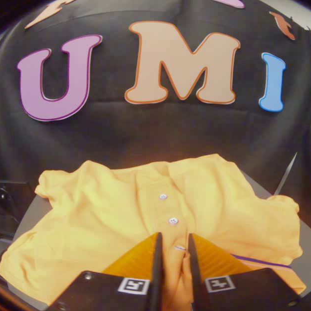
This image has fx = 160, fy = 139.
The surface at (66, 235) or the surface at (71, 218), which one's closer? Answer in a sentence.
Answer:
The nearer to the camera, of the surface at (71, 218) and the surface at (66, 235), is the surface at (66, 235).
Quick one: depth of the yellow button-up shirt at pixel (114, 219)? (Unit: millimetres) No need to be exact. Answer in a sentence.
Answer:
The yellow button-up shirt at pixel (114, 219) is at a depth of 162mm.
closest to cam between the surface at (275, 177) and the surface at (99, 148)? Answer in a sentence.
Answer:
Looking at the surface at (275, 177) and the surface at (99, 148), what sits nearer the lens is the surface at (99, 148).
Between the surface at (46, 190) and the surface at (179, 85), which is at greater depth? Answer in a sentence.
Answer:
Between the surface at (46, 190) and the surface at (179, 85), the greater distance from the camera belongs to the surface at (179, 85).
please estimate depth for the surface at (293, 98)
(Unit: millimetres) No need to be exact. Answer in a sentence.
Answer:
Relative to the camera, the surface at (293, 98) sits at a depth of 452mm.
How far is the surface at (46, 190) from the yellow button-up shirt at pixel (114, 219)? (Unit: millimetres) No need to be exact. Answer in a sentence.
Answer:
Going straight from the surface at (46, 190) to the yellow button-up shirt at pixel (114, 219) covers 121mm.
Give the 3D distance separating the surface at (179, 85) and the surface at (99, 148). (Unit: millimetres) No need to be exact. Tell me briefly.
Answer:
Straight-line distance, the surface at (179, 85) to the surface at (99, 148): 307mm.
